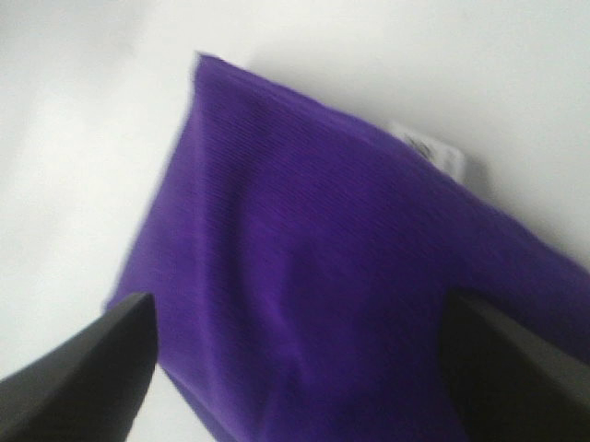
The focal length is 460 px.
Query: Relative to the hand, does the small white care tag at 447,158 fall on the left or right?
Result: Right.
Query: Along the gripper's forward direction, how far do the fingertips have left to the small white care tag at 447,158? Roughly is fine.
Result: 0.08 meters.
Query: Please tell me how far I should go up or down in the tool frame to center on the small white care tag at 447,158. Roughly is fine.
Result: 0.02 meters up.
